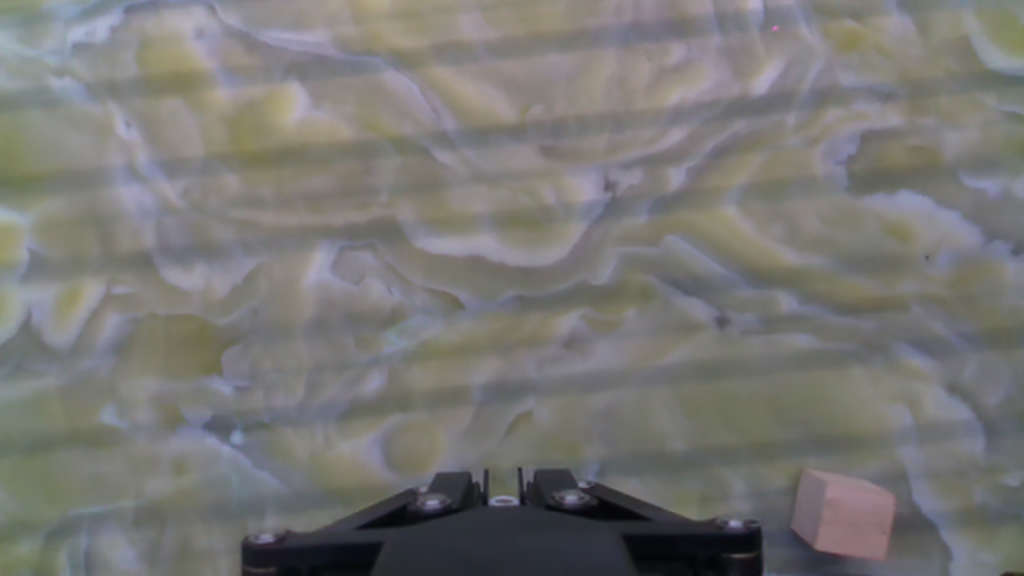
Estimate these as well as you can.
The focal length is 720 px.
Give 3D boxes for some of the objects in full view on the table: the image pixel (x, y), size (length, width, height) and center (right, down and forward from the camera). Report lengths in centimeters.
pink wooden cube: [845, 516]; [3.3, 3.2, 2.9]; [14.2, 9.6, 31.7] cm

